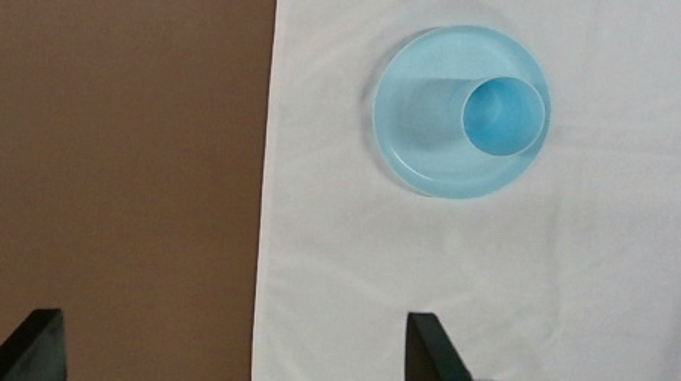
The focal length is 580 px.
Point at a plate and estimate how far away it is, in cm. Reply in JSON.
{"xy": [457, 51], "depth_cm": 60.6}
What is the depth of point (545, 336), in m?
0.652
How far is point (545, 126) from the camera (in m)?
0.615
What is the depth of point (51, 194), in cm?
65.7
